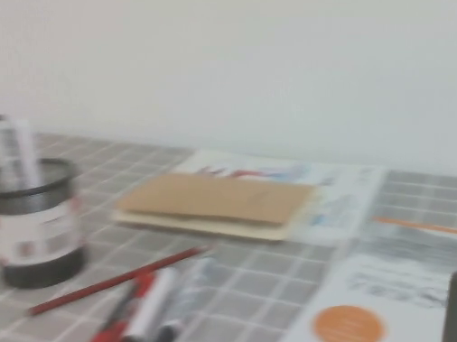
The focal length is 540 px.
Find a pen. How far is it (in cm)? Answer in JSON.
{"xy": [179, 310], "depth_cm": 47.4}
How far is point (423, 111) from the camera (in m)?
0.753
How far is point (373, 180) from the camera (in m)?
0.751
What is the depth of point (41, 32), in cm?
97.6
